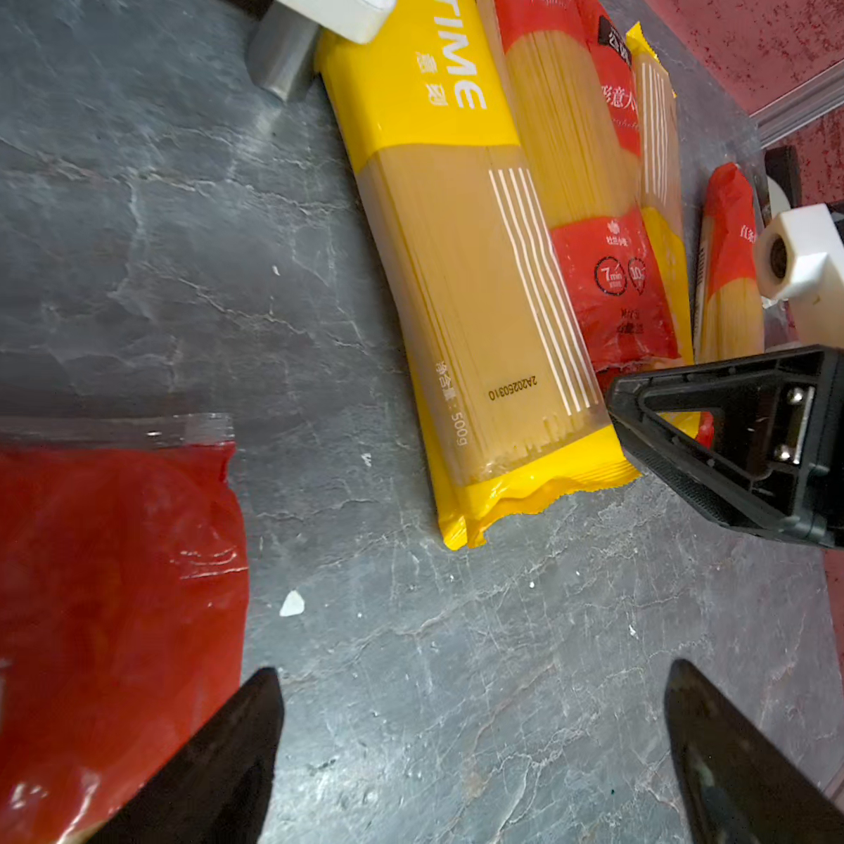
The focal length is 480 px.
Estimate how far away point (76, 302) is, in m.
0.15
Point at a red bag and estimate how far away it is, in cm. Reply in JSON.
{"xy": [22, 584], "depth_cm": 10.3}
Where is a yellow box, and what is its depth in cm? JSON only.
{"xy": [483, 307], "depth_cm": 20.0}
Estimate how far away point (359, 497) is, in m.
0.20
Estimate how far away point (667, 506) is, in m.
0.35
